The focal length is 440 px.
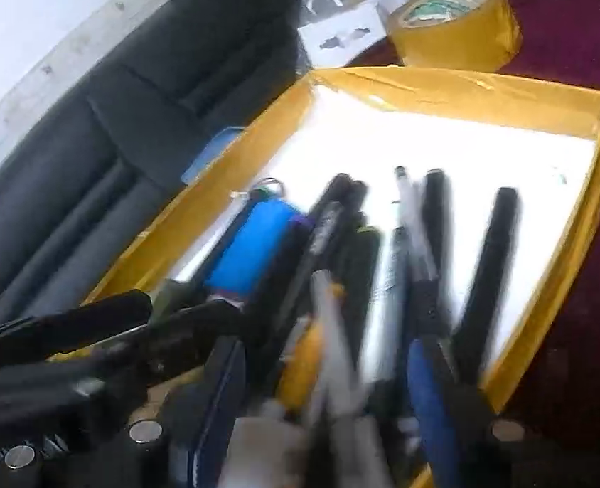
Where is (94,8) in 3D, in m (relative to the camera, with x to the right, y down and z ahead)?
(-0.631, -0.706, 1.076)

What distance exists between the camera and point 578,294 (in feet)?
0.533

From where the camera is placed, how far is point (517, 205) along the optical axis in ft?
0.646

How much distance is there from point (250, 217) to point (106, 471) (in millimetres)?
207

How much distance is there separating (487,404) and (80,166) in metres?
1.102

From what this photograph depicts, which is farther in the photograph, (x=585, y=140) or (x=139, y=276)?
(x=139, y=276)

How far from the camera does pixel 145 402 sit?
0.116 m

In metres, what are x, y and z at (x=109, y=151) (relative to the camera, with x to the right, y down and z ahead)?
(-0.481, -0.231, 1.013)

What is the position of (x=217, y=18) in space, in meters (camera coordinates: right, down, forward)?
(-0.242, -0.641, 1.113)

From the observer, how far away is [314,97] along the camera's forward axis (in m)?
0.318

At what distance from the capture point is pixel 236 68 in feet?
3.727

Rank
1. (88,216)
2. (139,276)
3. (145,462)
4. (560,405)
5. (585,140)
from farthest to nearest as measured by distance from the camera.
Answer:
(88,216), (139,276), (585,140), (560,405), (145,462)

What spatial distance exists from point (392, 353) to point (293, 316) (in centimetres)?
5.6

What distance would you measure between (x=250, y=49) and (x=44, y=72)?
62.0cm

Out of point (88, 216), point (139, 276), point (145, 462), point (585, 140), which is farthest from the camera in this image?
point (88, 216)

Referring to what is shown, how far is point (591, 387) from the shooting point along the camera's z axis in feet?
0.451

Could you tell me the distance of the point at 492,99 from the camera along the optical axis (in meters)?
0.228

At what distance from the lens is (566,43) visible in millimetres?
270

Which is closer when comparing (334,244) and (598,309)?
(598,309)

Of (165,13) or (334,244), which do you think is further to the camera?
(165,13)

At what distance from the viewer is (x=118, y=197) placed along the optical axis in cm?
103.9

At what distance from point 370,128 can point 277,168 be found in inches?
2.73
